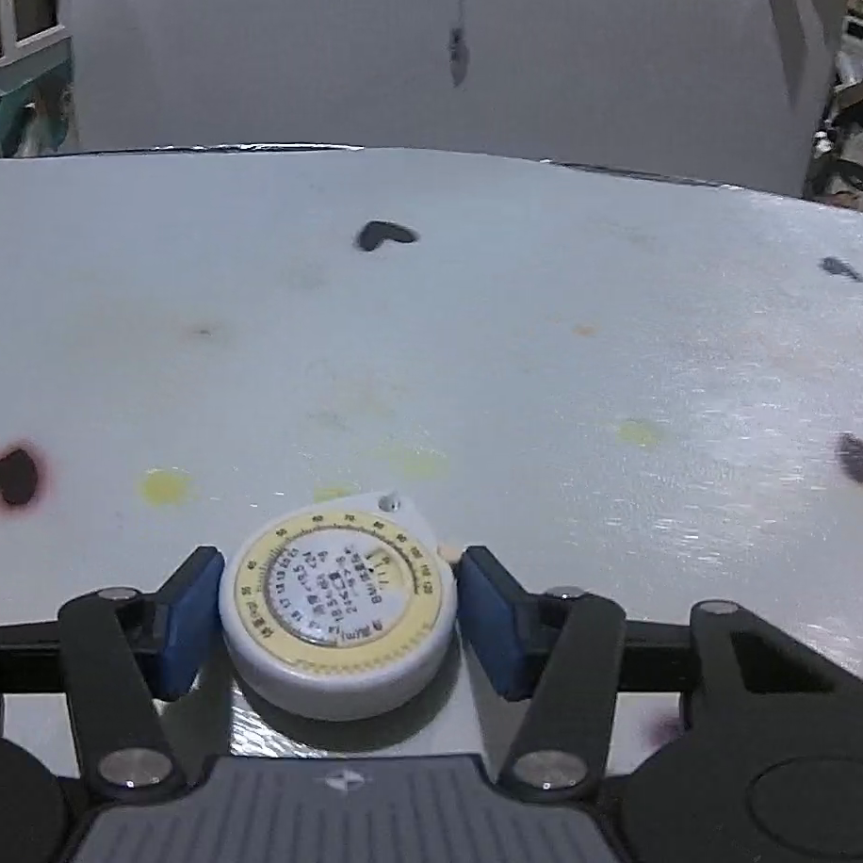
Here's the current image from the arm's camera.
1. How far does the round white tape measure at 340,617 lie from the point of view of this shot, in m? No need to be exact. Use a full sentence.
The estimated depth of the round white tape measure at 340,617 from the camera is 0.14 metres.
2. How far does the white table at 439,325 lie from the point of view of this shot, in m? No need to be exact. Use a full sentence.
The estimated depth of the white table at 439,325 from the camera is 0.27 metres.
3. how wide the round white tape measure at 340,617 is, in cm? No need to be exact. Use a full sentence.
To fit around the round white tape measure at 340,617, the fingers should spread 5 centimetres.
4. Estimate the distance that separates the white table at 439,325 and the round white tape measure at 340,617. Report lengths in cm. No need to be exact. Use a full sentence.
Between the white table at 439,325 and the round white tape measure at 340,617, the distance is 15 centimetres.
